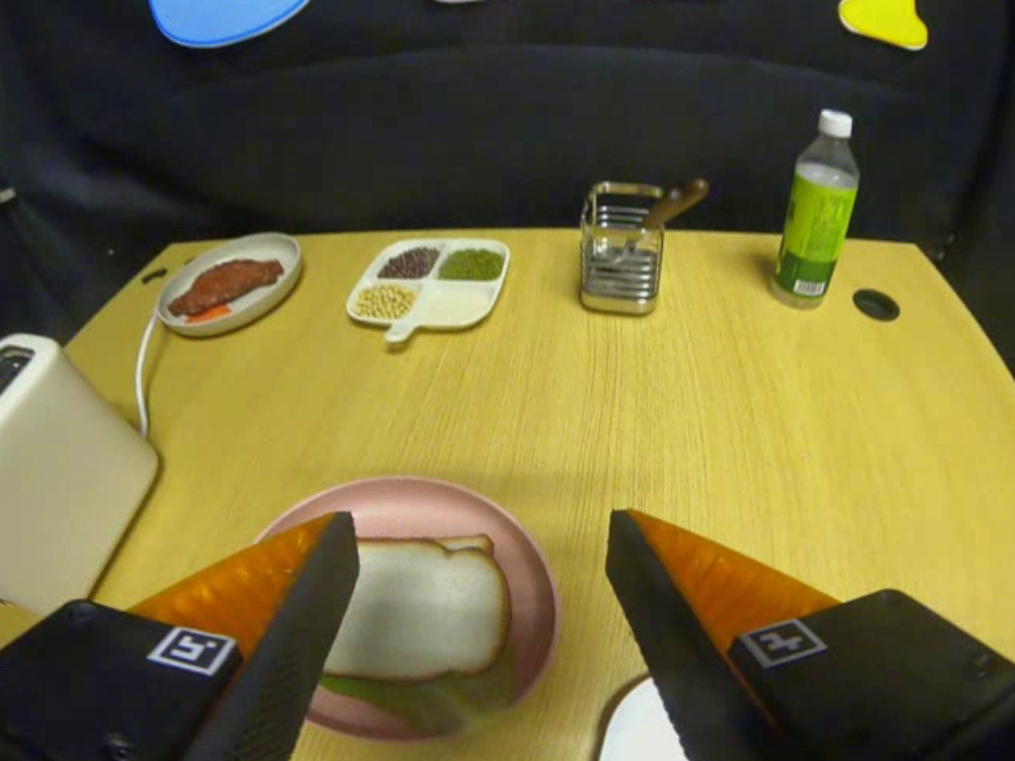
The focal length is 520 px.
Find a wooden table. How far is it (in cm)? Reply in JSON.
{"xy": [787, 431], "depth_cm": 32.8}
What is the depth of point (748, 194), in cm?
59.2
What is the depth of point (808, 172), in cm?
36.3
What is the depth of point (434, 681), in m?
0.207
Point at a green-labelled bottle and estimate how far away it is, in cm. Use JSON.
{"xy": [816, 211], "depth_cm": 37.1}
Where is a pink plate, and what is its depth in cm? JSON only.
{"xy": [531, 565], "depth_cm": 26.7}
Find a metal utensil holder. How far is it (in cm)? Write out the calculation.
Pixel: (622, 250)
Opposite edges: (581, 246), (663, 248)
Size in pixels = √((663 − 581)² + (248 − 246)²) = 82 px
Physical size ≈ 7.3 cm
Distance = focal length × physical size / size in pixels = 520 × 7.3 / 82 = 46.3 cm
